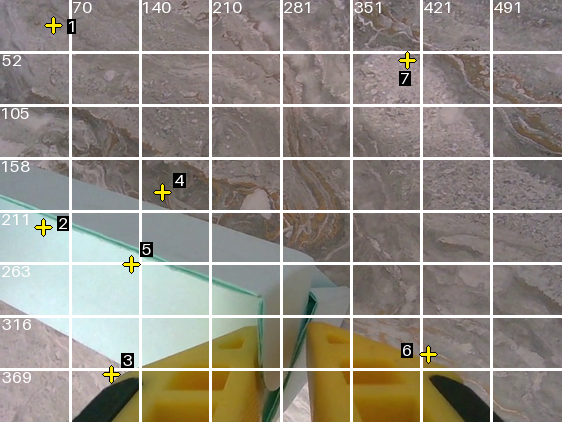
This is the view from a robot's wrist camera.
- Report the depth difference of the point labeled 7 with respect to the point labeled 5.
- 11.3cm
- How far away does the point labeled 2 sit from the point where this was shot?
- 11.5cm
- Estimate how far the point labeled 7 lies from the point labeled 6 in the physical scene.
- 17.4cm
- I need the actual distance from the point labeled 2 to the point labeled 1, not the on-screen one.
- 30.5cm
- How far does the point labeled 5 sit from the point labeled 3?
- 16.3cm
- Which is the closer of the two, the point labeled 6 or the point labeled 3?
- the point labeled 6
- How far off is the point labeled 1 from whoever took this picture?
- 32.0cm
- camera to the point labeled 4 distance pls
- 24.3cm
